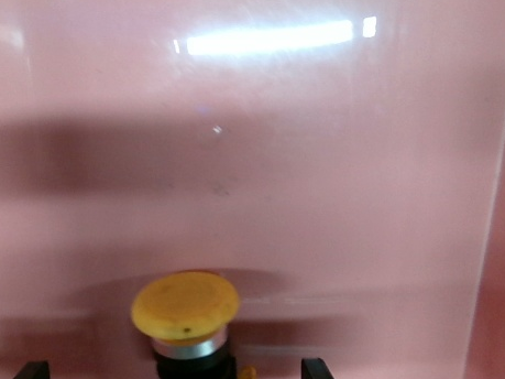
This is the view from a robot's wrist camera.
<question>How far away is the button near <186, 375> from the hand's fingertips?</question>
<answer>1 cm</answer>
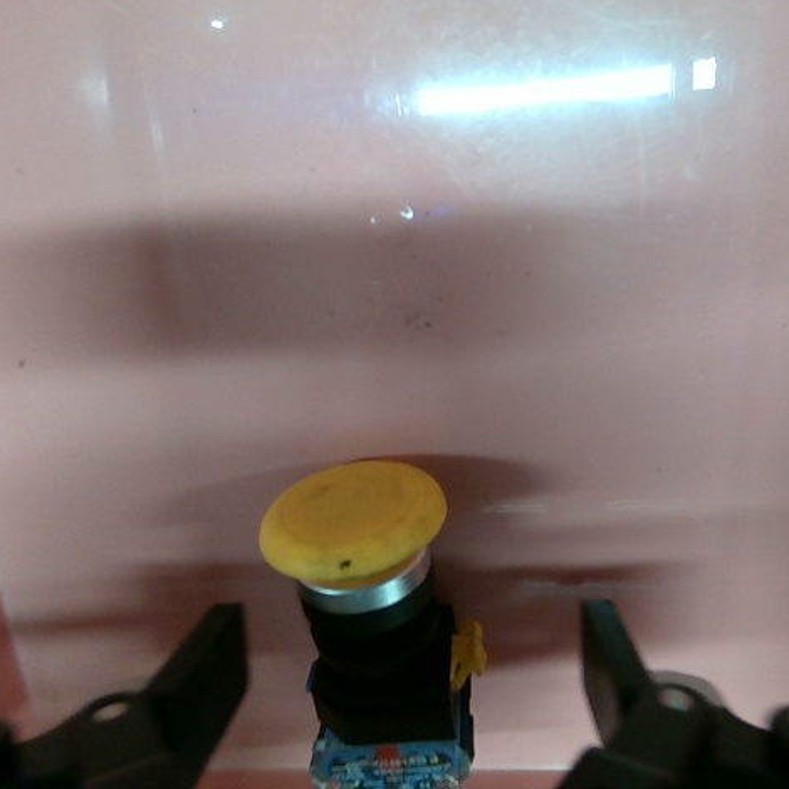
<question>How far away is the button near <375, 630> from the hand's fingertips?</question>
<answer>3 cm</answer>
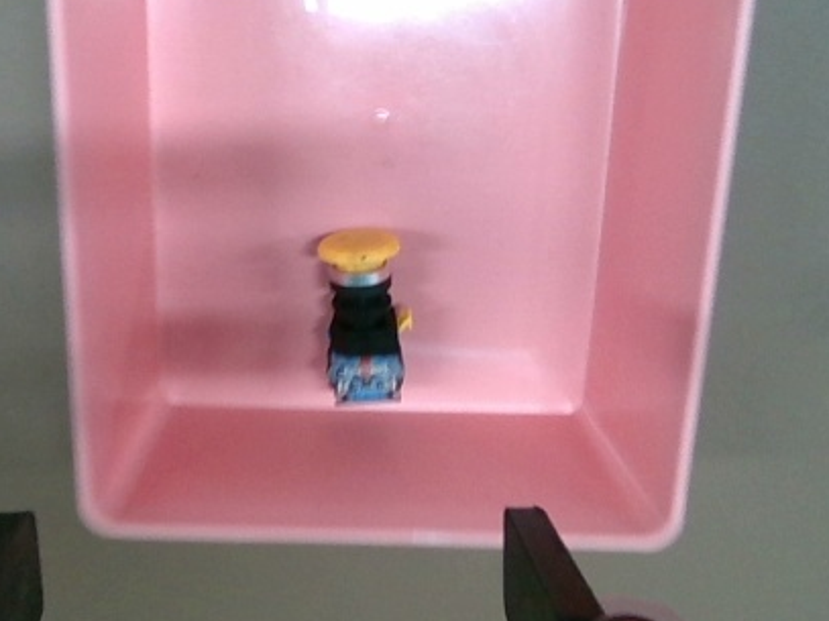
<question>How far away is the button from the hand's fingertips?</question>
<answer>21 cm</answer>
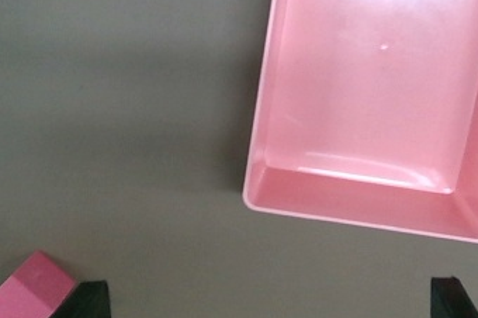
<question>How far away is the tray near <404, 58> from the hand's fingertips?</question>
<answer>45 cm</answer>
